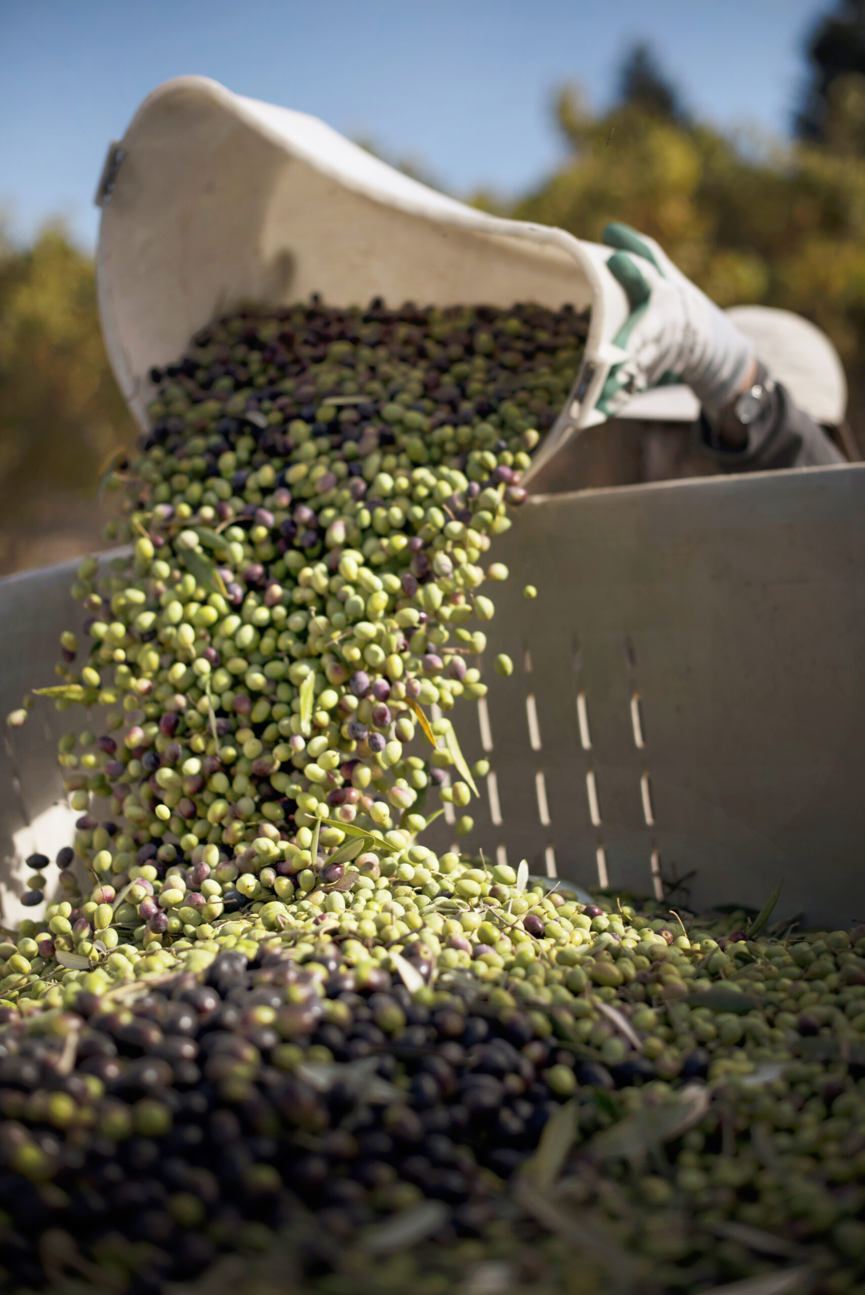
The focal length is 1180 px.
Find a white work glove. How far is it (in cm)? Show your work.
Position in the image: (669, 331)
Edge pixels: (610, 224), (716, 411)
Apparent size = √((716 − 610)² + (411 − 224)²) = 215 px
Actual size ≈ 15.2 cm
Distance from the camera = focal length × actual size ÷ apparent size = 1180 × 15.2 ÷ 215 = 83.4 cm
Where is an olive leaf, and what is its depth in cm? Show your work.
Position in the image: (652, 1127)
Edge pixels: (592, 1155), (708, 1097)
Apparent size = √((708 − 592)² + (1155 − 1097)²) = 130 px
Actual size ≈ 5.4 cm
Distance from the camera = focal length × actual size ÷ apparent size = 1180 × 5.4 ÷ 130 = 49.0 cm
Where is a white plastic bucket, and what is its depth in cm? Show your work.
Position in the image: (307, 236)
Edge pixels: (97, 197), (625, 298)
Apparent size = √((625 − 97)² + (298 − 197)²) = 538 px
Actual size ≈ 40.9 cm
Distance from the camera = focal length × actual size ÷ apparent size = 1180 × 40.9 ÷ 538 = 89.7 cm
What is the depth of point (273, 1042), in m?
0.491
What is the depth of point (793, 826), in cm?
76.4
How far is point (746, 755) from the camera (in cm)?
77.9
